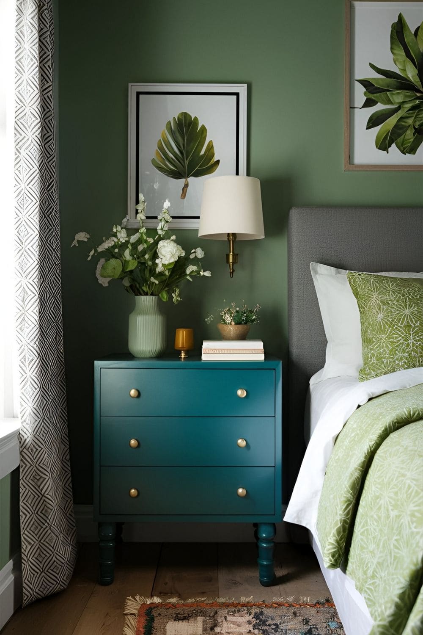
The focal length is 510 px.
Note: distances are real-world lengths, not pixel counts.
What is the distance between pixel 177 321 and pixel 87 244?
1.79 ft

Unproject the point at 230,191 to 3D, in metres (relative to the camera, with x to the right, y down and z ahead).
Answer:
(0.08, -0.51, 2.06)

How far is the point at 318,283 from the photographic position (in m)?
2.15

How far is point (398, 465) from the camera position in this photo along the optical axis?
1.01 m

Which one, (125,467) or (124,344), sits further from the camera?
(124,344)

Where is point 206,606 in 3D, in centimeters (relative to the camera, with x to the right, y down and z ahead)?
(-2, 97, 171)

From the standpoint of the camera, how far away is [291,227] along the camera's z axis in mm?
2264

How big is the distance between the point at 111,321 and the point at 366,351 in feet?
3.78

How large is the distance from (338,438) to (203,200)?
118 cm

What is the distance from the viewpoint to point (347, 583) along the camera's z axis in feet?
4.29

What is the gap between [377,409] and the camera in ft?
4.22

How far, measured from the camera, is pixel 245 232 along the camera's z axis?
2.07 meters

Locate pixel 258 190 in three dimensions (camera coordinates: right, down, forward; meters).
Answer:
(0.19, -0.53, 2.12)

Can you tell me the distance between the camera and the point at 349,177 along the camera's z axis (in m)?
2.38

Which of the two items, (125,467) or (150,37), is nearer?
(125,467)

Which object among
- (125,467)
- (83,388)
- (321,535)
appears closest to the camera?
(321,535)

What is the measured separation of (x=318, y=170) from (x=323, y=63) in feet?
1.63

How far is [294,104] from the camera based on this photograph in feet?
7.75

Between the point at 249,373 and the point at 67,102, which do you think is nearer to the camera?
the point at 249,373

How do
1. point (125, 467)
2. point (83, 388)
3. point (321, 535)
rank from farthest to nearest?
point (83, 388), point (125, 467), point (321, 535)

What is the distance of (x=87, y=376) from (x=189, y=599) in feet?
3.39

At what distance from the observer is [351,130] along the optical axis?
2375 millimetres

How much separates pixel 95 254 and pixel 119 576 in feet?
4.37
